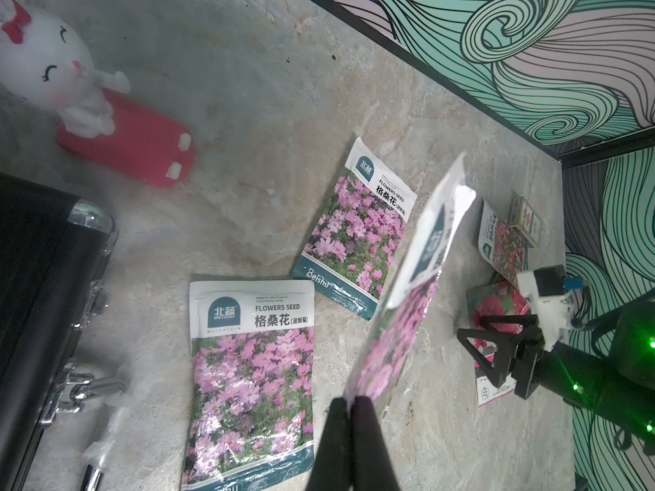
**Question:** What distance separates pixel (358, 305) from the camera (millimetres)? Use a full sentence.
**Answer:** By my estimate, pixel (358, 305) is 313 millimetres from the camera.

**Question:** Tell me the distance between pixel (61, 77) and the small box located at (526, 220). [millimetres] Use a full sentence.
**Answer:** Pixel (61, 77) and the small box located at (526, 220) sit about 616 millimetres from each other.

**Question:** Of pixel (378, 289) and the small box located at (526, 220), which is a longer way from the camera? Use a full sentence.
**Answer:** Between the small box located at (526, 220) and pixel (378, 289), the one that lies farther from the camera is the small box located at (526, 220).

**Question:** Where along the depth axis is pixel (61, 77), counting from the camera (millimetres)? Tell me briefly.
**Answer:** The distance from the camera to pixel (61, 77) is 147 millimetres.

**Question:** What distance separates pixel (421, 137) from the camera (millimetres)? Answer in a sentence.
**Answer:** The distance from the camera to pixel (421, 137) comes out to 390 millimetres.

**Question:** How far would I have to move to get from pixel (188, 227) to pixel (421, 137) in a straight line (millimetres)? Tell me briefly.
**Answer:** As the crow flies, pixel (188, 227) to pixel (421, 137) is 321 millimetres.

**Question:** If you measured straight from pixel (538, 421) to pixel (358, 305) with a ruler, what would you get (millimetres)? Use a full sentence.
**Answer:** A straight line from pixel (538, 421) to pixel (358, 305) would be 488 millimetres long.

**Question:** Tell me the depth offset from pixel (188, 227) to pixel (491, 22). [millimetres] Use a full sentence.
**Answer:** Seen from the camera, pixel (491, 22) lies further off than pixel (188, 227) by about 132 millimetres.

